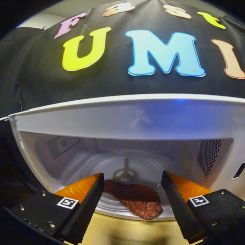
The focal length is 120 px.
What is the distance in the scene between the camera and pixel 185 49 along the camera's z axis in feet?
1.172

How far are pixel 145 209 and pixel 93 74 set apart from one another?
0.567 m

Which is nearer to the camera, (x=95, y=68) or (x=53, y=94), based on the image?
(x=95, y=68)

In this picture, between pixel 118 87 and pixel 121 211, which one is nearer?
pixel 121 211

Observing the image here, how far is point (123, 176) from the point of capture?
22.4 centimetres

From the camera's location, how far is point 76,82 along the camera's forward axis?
51.0 cm

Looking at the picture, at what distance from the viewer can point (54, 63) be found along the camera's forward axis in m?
0.526

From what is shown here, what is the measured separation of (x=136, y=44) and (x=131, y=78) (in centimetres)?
19.8

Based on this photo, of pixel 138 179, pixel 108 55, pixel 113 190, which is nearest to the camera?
pixel 113 190

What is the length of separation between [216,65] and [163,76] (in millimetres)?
280

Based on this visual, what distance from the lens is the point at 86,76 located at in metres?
0.492

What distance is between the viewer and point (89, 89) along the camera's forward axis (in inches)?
19.71

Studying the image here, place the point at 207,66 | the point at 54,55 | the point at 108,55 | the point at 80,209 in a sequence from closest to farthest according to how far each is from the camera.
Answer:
the point at 80,209, the point at 207,66, the point at 108,55, the point at 54,55

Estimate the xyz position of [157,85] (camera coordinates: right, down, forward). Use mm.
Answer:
(137, -170, 426)

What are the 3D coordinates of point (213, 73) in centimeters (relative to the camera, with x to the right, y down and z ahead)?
(38.0, -25.5, 34.4)

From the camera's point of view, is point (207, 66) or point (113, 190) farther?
point (207, 66)

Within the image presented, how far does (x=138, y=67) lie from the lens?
0.430 metres

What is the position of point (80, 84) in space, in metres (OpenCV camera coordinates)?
(-0.207, -0.212, 0.507)

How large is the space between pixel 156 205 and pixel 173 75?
1.575ft

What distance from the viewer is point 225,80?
0.327 metres

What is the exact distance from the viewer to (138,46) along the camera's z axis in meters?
0.408

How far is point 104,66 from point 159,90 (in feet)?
0.904
